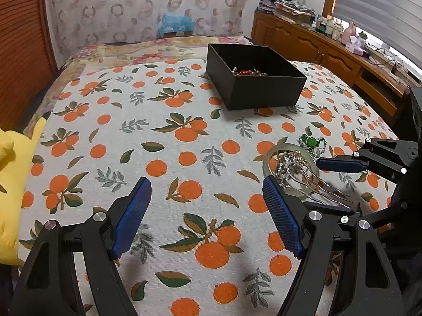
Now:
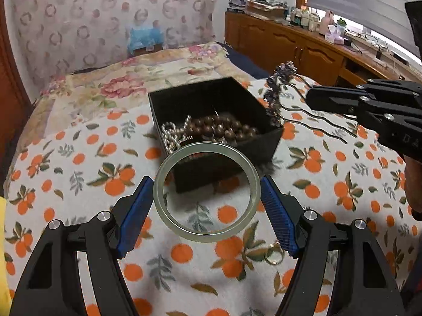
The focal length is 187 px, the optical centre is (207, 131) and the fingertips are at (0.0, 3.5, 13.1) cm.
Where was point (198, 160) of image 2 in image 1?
[253, 81]
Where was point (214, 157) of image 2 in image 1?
[262, 83]
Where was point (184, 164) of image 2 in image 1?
[245, 80]
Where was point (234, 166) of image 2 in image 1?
[270, 99]
